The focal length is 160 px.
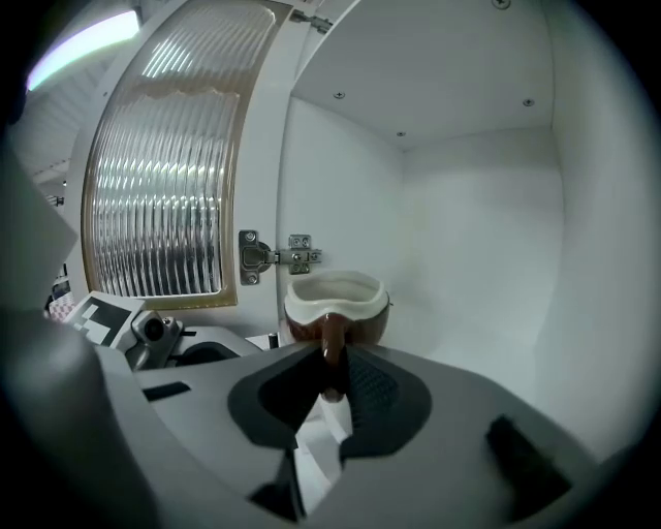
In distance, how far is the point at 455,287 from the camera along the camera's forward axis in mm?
216

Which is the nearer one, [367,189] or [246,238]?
[246,238]

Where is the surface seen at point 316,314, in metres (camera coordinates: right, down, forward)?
(-0.012, 0.039, 0.113)

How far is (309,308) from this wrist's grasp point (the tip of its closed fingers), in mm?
23

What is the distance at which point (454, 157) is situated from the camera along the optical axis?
0.187 metres

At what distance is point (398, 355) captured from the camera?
3.01 inches

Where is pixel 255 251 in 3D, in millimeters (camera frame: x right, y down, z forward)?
(-84, -13, 161)

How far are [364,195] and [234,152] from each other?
0.182 metres

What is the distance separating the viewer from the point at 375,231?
25.2cm

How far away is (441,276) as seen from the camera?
0.238 meters

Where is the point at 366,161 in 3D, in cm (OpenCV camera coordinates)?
(5.4, -16.0, 21.8)

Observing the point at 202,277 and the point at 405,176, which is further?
the point at 405,176

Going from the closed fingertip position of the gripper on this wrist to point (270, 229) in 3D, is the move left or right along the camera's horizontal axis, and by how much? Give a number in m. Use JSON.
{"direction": "left", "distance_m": 0.062}

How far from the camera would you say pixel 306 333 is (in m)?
0.114

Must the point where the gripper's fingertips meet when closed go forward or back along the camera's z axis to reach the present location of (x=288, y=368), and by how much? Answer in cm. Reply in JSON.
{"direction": "back", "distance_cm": 3.9}

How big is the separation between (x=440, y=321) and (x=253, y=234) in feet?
1.069

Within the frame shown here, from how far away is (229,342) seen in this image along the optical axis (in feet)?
0.374

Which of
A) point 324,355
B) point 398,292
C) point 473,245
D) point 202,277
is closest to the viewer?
point 324,355

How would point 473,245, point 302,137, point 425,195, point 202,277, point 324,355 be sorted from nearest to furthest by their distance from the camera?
point 324,355 < point 202,277 < point 302,137 < point 473,245 < point 425,195

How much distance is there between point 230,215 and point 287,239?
6.8cm

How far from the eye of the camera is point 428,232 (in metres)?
0.253

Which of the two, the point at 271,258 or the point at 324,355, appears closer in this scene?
the point at 324,355

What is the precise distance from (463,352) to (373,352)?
0.254 metres

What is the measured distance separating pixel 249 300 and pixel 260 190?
0.126 m

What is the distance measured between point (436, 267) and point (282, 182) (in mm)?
274

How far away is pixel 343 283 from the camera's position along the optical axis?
0.489 ft

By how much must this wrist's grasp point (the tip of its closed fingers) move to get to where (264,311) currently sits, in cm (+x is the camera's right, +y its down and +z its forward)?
(-7.7, 0.7, 7.3)
